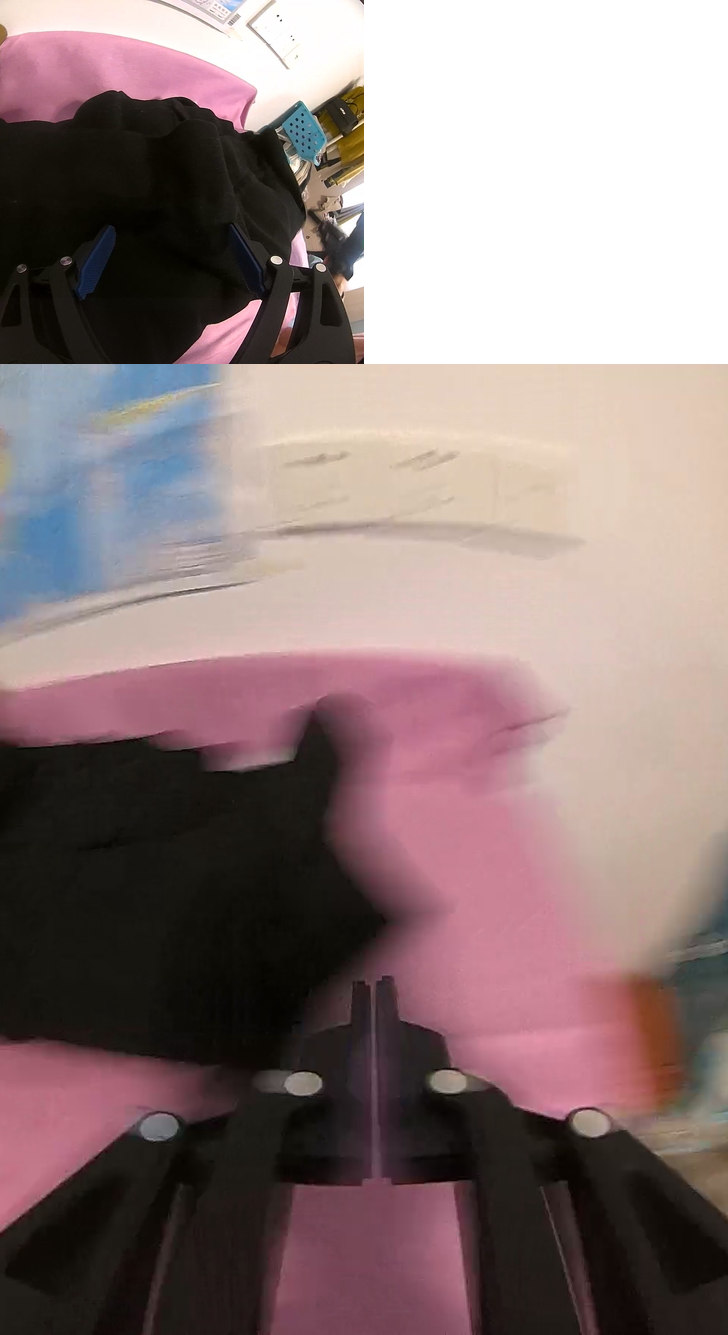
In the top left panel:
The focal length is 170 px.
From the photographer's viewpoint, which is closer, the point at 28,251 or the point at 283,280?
the point at 283,280

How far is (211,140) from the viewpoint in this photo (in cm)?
12.9

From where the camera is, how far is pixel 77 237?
10.1 centimetres

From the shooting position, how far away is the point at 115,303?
0.294 feet

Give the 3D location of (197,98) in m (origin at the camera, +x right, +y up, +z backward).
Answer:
(0.034, 0.167, -0.315)

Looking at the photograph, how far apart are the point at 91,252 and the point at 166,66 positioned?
0.266 meters

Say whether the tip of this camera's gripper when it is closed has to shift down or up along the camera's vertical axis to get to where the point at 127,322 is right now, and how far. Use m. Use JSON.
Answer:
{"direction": "down", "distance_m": 0.063}

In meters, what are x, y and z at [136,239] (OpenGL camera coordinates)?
(-0.033, -0.043, -0.120)

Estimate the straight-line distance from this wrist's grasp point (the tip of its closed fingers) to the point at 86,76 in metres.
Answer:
0.211

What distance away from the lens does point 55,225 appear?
9.5 cm

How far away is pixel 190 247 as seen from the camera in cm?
11.8

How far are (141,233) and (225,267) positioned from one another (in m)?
0.068

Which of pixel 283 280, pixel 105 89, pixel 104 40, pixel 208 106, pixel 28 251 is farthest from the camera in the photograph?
pixel 208 106

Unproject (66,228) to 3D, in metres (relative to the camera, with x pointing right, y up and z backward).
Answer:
(-0.081, -0.033, -0.099)

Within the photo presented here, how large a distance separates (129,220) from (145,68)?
218 millimetres

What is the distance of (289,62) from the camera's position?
30.2 cm

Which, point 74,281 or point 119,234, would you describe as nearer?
point 74,281

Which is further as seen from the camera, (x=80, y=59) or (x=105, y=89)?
(x=105, y=89)

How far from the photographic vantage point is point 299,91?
479mm

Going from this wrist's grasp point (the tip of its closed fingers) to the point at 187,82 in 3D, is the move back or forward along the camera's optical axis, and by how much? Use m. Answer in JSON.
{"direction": "forward", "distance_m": 0.142}

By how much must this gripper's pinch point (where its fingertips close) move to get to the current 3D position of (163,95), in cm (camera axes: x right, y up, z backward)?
(-1.9, 18.3, -13.8)

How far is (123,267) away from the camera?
105 millimetres

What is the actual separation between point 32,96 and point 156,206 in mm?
194

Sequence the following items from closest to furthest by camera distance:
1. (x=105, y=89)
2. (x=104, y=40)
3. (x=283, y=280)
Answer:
1. (x=283, y=280)
2. (x=104, y=40)
3. (x=105, y=89)

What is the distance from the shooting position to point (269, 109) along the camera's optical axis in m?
0.552

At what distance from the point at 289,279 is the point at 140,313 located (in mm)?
96

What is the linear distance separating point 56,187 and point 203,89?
1.003ft
